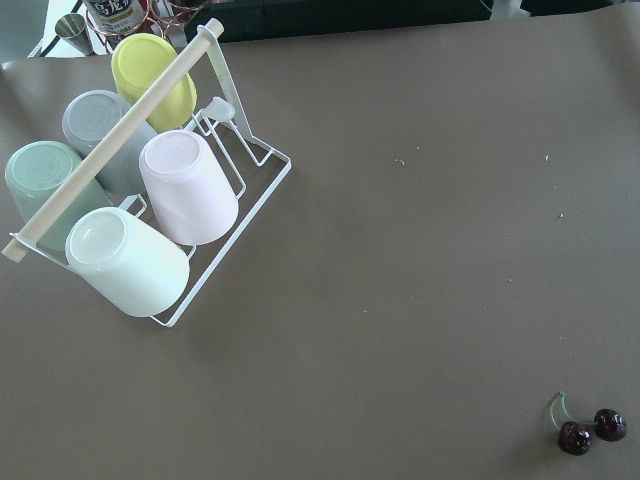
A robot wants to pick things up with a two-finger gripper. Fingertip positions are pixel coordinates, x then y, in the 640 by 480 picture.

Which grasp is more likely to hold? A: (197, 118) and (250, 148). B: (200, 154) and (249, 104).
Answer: A

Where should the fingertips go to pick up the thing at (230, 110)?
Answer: [[200, 139], [246, 114]]

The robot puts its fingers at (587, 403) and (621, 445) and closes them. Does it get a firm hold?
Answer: Yes

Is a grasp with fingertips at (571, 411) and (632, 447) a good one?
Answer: No

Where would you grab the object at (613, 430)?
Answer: [[602, 397], [606, 452]]

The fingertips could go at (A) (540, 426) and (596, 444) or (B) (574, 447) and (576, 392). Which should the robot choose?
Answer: A

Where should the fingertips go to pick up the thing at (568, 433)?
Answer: [[567, 466], [568, 409]]

